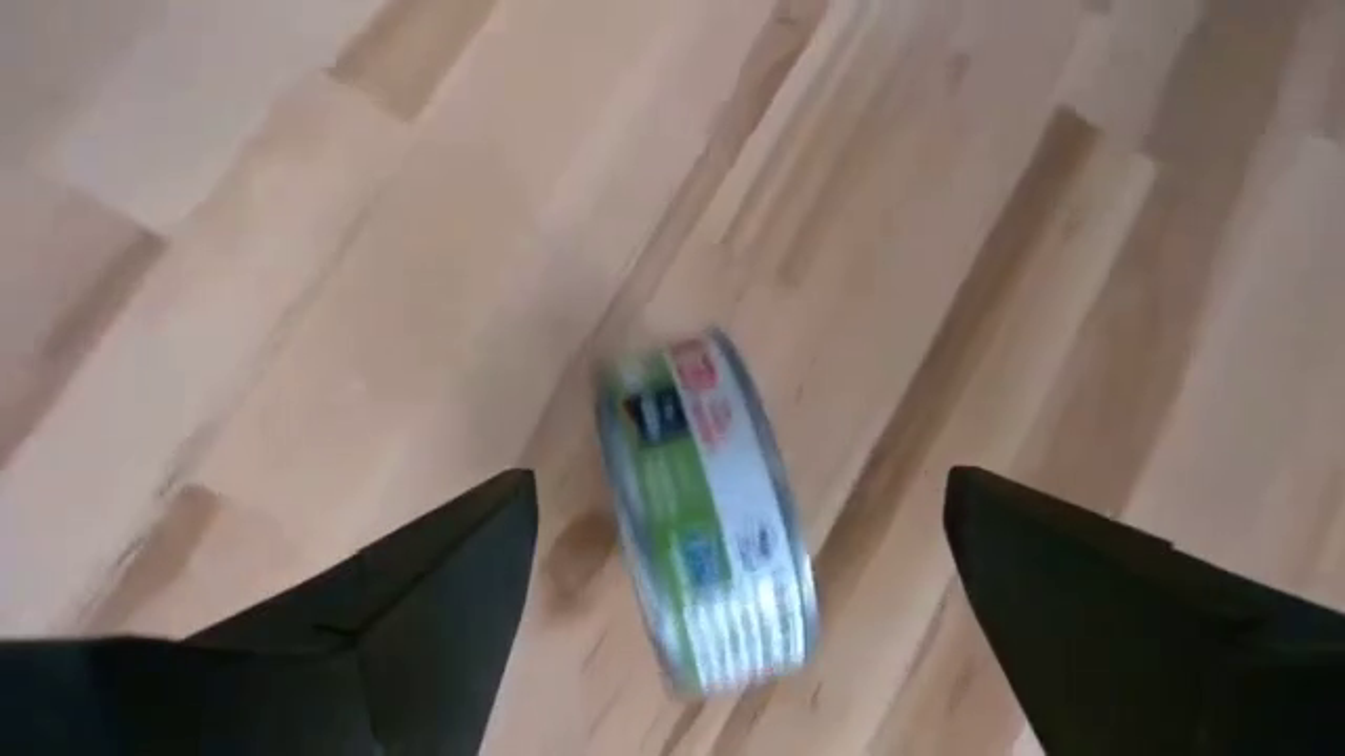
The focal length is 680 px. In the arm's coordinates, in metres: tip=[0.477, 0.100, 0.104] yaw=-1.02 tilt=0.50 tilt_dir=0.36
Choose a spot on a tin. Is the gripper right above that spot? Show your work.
Tin: pixel (705, 515)
Spot straight below the gripper: (718, 487)
Error right in the picture ≈ -0.003 m
Error up in the picture ≈ -0.005 m
Picture right, in the arm's axes = (cos(yaw), sin(yaw)) = (cos(-1.02), sin(-1.02)) = (0.523, -0.852)
Picture up, in the arm's axes = (-sin(yaw), cos(yaw)) = (0.852, 0.523)
Move = error right × picture right + error up × picture up = -0.003 × (0.523, -0.852) + (-0.005) × (0.852, 0.523) = (-0.006, 0.000) m
New position = tip + move = (0.477, 0.100) + (-0.006, 0.000) = (0.471, 0.100) m
Length of the move = √((-0.006)² + 0.000²) = 0.006 m
Lined up (within 0.02 m)? 0.006 < 0.02, so yes
